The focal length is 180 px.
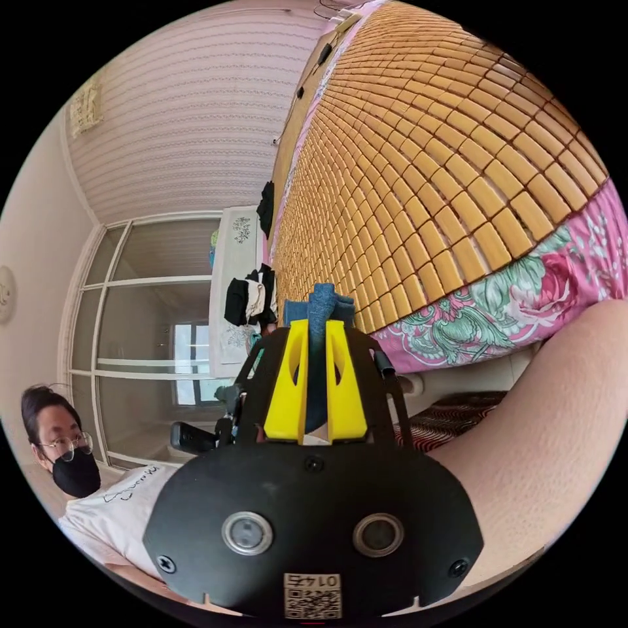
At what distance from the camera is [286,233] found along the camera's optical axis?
96.1 cm

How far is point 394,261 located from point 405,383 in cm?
77.5

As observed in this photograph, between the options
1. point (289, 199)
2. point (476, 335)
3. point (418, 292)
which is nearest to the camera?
point (476, 335)

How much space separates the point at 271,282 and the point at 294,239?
1.550 feet

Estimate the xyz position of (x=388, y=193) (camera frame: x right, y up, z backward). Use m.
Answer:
(0.117, 0.201, -0.238)

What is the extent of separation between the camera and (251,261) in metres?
1.89

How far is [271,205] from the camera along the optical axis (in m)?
1.56

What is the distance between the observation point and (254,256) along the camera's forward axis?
6.266 ft

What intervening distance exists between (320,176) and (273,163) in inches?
70.97

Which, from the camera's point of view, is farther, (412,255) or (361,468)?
(412,255)

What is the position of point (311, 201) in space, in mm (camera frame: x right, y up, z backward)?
(-14, 420, -576)

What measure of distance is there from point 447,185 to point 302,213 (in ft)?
2.09

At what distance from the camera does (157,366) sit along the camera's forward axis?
1474 millimetres

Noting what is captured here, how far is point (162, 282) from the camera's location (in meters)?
1.66

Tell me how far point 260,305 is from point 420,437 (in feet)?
3.43

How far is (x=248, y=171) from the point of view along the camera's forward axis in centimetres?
164.4

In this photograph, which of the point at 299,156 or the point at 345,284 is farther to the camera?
the point at 299,156

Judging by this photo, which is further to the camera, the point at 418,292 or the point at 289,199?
the point at 289,199

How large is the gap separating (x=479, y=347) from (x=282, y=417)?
22.7cm

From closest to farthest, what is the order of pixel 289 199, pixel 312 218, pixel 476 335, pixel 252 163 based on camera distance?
pixel 476 335
pixel 312 218
pixel 289 199
pixel 252 163

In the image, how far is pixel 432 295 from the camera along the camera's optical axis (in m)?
0.20

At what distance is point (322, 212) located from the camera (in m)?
0.49

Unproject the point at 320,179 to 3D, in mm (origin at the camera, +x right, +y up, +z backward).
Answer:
(19, 447, -487)
